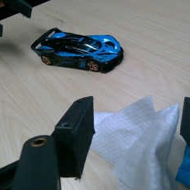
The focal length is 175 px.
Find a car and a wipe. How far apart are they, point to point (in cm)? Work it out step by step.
Car: pixel (79, 49), depth ≈ 26.8 cm
Wipe: pixel (139, 120), depth ≈ 16.7 cm
Gap in the image plane ≈ 12.6 cm
Depth gap = 26.8 − 16.7 = 10.1 cm
Straight-line distance = √(gap in the image plane² + depth gap²) = √(12.6² + 10.1²) = 16.1 cm
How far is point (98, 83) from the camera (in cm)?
24.9
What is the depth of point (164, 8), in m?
0.387
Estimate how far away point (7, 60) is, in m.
0.332
